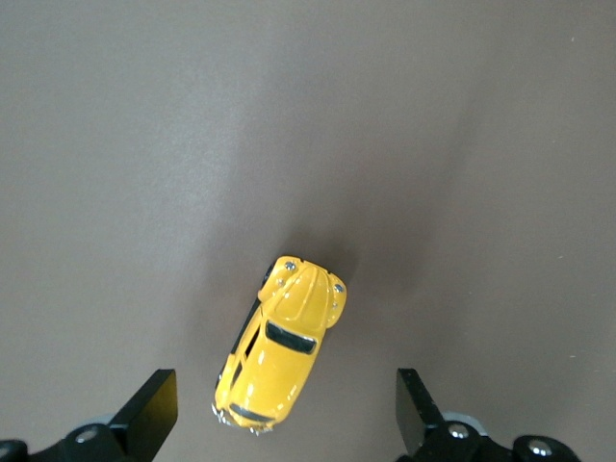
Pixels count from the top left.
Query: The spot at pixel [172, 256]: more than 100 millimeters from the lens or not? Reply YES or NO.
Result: YES
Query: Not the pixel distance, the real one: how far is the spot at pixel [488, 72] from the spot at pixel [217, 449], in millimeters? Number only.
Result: 290
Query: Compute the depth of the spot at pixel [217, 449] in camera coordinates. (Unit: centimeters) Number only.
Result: 24.0
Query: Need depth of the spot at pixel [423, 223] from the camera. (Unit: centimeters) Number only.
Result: 23.1
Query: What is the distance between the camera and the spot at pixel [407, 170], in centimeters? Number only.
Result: 22.5
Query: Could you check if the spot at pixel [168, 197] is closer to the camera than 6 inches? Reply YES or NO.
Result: NO
